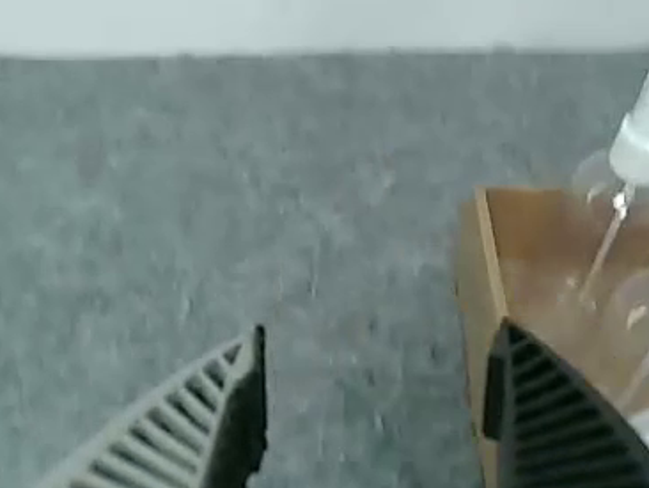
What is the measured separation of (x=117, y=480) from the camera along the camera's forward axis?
0.093m

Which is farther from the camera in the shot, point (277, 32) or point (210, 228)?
point (277, 32)

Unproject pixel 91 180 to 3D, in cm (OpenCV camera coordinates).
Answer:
(-11.7, -3.2, 40.6)

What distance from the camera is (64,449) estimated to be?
316mm

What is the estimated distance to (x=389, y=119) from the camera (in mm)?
451

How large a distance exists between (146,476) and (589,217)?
0.795 feet

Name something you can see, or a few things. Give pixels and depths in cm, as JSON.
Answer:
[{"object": "cardboard box", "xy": [488, 268], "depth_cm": 31.8}]

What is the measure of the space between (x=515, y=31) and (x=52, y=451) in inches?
14.02

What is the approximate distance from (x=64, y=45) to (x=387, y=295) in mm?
243

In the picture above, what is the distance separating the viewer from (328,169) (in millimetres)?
423

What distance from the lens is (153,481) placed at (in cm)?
9.3

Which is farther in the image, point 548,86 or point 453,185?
point 548,86

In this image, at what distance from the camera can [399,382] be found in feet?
1.124

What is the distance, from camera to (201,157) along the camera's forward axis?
42.2 centimetres

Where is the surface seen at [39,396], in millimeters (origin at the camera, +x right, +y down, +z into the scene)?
(-114, 61, 330)

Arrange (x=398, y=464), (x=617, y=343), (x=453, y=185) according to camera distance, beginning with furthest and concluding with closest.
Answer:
1. (x=453, y=185)
2. (x=398, y=464)
3. (x=617, y=343)

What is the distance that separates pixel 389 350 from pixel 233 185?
0.401ft

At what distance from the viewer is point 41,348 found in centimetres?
34.4
